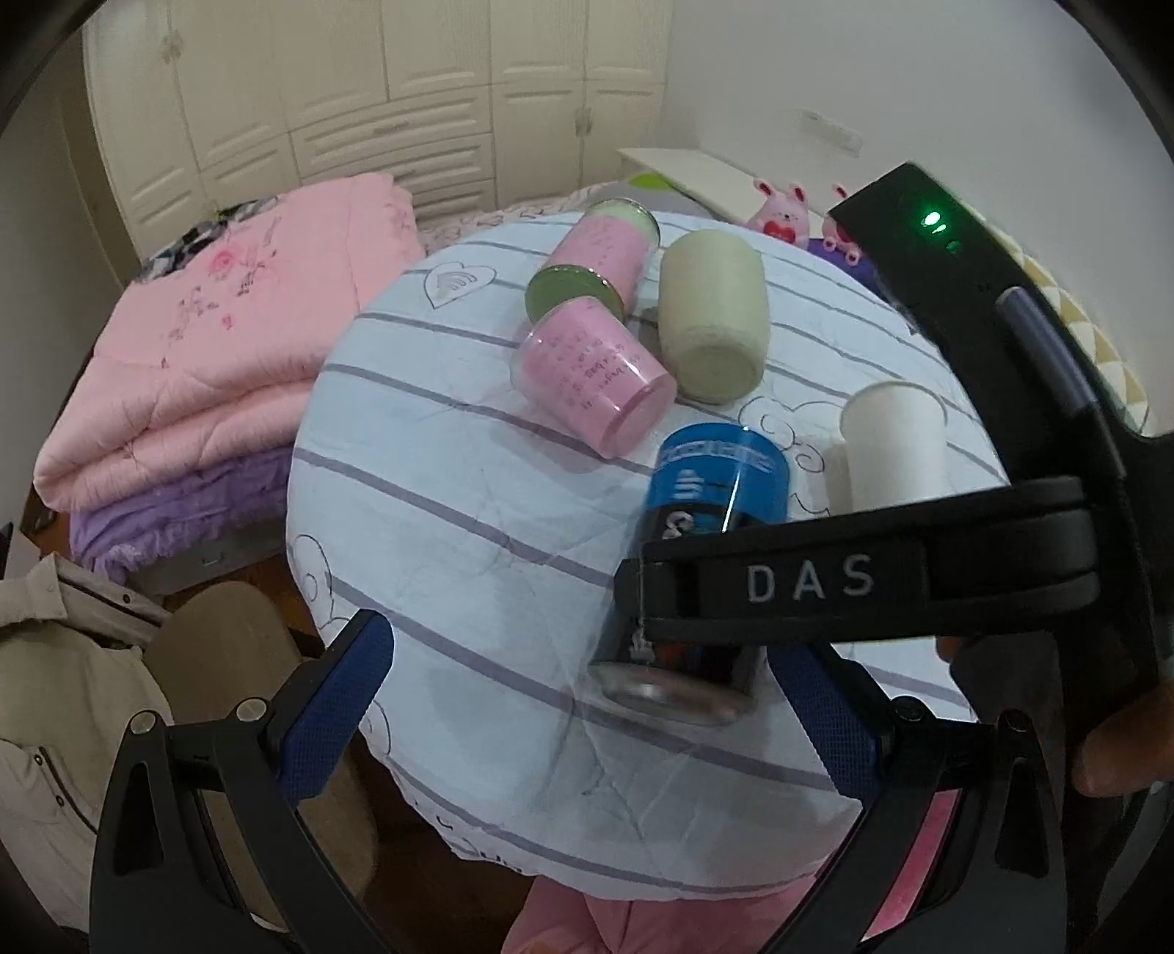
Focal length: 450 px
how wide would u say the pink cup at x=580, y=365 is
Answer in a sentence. It measures about 5.7 cm.
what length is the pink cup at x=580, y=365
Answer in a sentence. It's about 8.1 cm long.
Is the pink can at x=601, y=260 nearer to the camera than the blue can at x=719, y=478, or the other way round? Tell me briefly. the blue can
